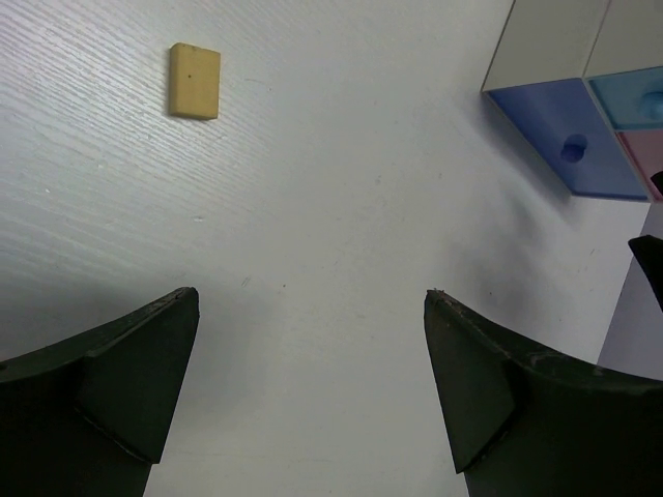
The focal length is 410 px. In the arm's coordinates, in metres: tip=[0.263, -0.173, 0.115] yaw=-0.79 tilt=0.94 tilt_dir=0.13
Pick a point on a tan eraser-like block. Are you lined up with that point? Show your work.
Tan eraser-like block: pixel (194, 64)
Going straight down, the gripper lands at: (199, 255)
Offset right in the picture ≈ -0.003 m
Offset up in the picture ≈ 0.098 m
Picture right, in the arm's axes = (cos(yaw), sin(yaw)) = (cos(-0.79), sin(-0.79)) = (0.704, -0.710)
Picture up, in the arm's axes = (-sin(yaw), cos(yaw)) = (0.710, 0.704)
Move = offset right × picture right + offset up × picture up = -0.003 × (0.704, -0.710) + 0.098 × (0.710, 0.704) = (0.067, 0.071) m
Goal = tip + move = (0.263, -0.173) + (0.067, 0.071) = (0.330, -0.102) m
Length of the move = √(0.067² + 0.071²) = 0.098 m
Lined up (within 0.02 m)? 0.098 ≥ 0.02, so no
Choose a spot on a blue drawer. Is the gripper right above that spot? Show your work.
Blue drawer: pixel (555, 114)
Going straight down, the gripper lands at: (199, 255)
Offset right in the picture ≈ 0.289 m
Offset up in the picture ≈ 0.095 m
Picture right, in the arm's axes = (cos(yaw), sin(yaw)) = (cos(-0.79), sin(-0.79)) = (0.704, -0.710)
Picture up, in the arm's axes = (-sin(yaw), cos(yaw)) = (0.710, 0.704)
Move = offset right × picture right + offset up × picture up = 0.289 × (0.704, -0.710) + 0.095 × (0.710, 0.704) = (0.271, -0.138) m
Goal = tip + move = (0.263, -0.173) + (0.271, -0.138) = (0.534, -0.311) m
Length of the move = √(0.271² + (-0.138)²) = 0.304 m
Lined up (within 0.02 m)? 0.304 ≥ 0.02, so no
